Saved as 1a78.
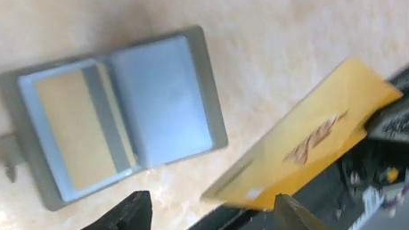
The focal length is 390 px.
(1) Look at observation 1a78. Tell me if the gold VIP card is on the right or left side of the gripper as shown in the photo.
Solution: right
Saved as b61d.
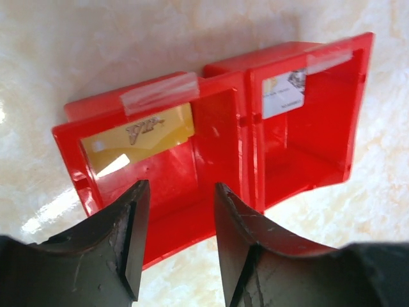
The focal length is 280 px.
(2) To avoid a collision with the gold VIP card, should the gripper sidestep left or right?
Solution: right
